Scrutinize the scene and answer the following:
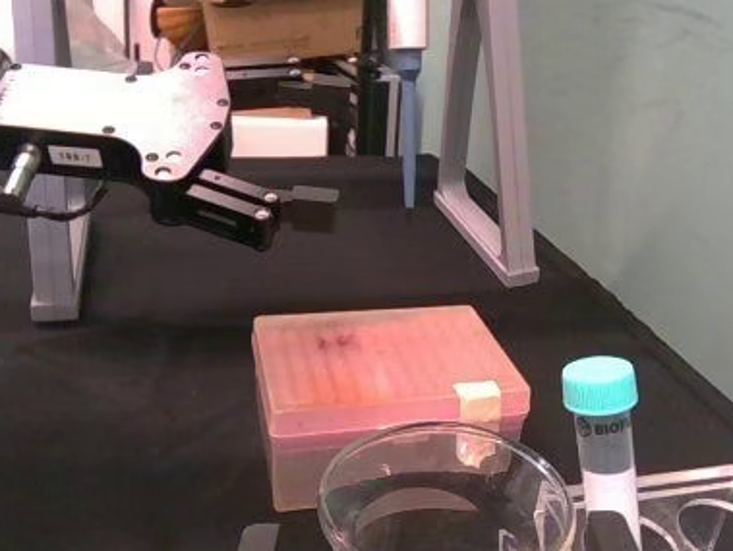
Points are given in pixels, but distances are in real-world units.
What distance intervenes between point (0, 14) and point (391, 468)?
1.307 metres

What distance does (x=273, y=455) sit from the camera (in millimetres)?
325

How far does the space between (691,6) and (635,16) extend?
10.8 centimetres

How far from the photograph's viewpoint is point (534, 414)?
0.412 m

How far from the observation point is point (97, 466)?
358 millimetres

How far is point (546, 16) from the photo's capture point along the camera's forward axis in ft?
3.764

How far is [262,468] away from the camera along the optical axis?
0.363 meters

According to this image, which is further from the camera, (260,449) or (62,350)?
(62,350)

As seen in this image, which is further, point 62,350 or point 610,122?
point 610,122

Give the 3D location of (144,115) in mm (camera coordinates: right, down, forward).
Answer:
(-93, -67, 323)

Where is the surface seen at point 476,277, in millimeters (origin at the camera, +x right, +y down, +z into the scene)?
(82, 1, 564)

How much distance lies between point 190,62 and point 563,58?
0.873 metres

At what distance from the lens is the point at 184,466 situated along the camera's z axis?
1.185ft

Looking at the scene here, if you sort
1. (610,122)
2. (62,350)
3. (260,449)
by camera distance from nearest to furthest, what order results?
(260,449), (62,350), (610,122)

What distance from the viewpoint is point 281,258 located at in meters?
0.569

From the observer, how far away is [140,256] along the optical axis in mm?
557

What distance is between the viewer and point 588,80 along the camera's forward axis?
41.31 inches

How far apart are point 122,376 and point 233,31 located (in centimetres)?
159.4

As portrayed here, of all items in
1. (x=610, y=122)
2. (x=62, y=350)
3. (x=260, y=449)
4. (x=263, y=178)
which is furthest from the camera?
(x=610, y=122)

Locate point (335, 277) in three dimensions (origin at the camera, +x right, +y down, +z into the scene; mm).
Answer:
(-22, 1, 549)

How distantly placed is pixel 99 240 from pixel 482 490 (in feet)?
1.579

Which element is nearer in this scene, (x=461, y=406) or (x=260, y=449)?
(x=461, y=406)

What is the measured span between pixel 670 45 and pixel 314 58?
47.62 inches
